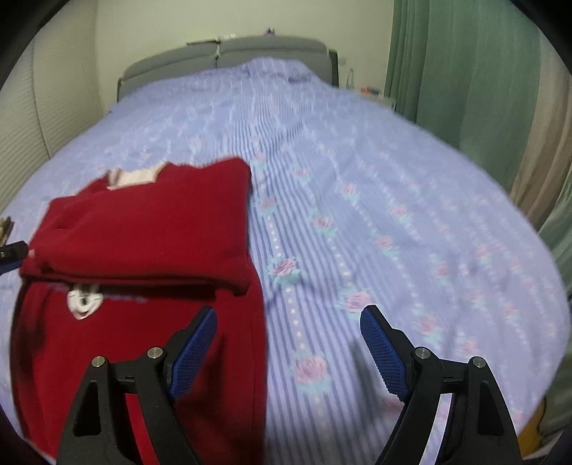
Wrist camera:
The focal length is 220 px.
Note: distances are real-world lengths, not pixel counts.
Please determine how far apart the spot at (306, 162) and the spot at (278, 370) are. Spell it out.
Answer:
Two hundred fifty-one millimetres
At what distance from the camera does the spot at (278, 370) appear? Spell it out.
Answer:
One hundred thirty-three millimetres
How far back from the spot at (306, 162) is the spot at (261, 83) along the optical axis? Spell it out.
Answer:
Five hundred thirty-four millimetres
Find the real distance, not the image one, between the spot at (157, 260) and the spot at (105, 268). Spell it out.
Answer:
Fifty-seven millimetres
